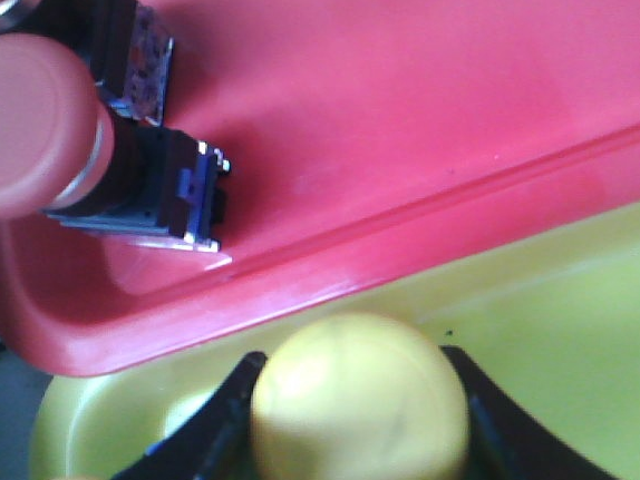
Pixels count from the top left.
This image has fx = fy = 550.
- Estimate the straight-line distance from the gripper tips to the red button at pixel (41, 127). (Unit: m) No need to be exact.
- 0.08m.
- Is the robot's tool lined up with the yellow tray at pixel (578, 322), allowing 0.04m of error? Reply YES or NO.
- NO.
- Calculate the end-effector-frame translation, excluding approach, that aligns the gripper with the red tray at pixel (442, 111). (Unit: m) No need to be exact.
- Right: 0.03m; up: 0.05m.
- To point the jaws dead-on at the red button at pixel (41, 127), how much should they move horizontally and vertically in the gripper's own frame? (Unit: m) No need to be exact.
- Left: 0.06m; up: 0.05m.
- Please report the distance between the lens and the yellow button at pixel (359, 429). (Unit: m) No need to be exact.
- 0.09m.
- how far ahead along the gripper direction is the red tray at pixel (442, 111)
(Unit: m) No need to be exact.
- 0.09m.
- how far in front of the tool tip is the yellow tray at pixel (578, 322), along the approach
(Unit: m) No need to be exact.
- 0.05m.
